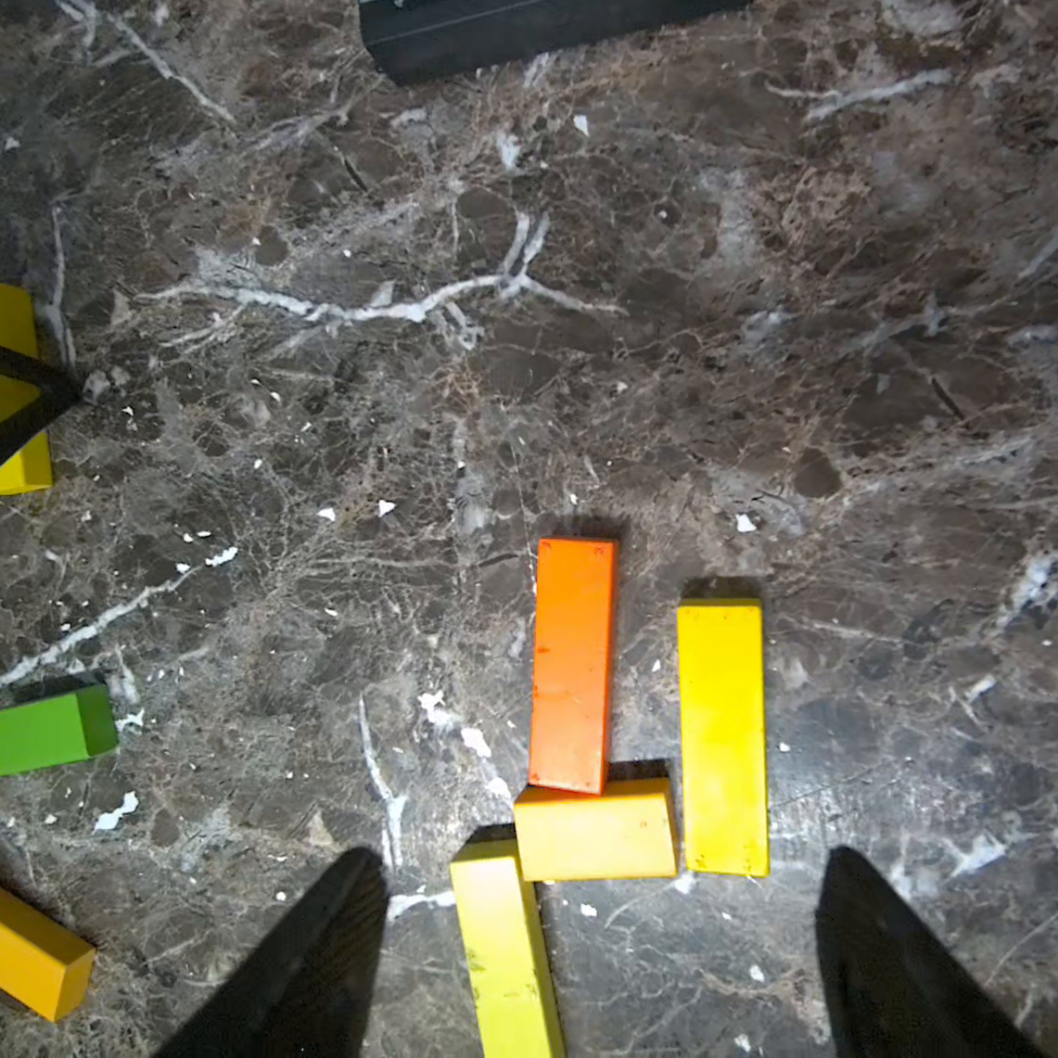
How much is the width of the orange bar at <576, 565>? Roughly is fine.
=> 3 centimetres.
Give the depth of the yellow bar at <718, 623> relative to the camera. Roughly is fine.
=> 22 centimetres.
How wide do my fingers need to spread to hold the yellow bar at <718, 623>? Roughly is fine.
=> 3 centimetres.
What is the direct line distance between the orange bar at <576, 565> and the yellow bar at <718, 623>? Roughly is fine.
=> 6 centimetres.
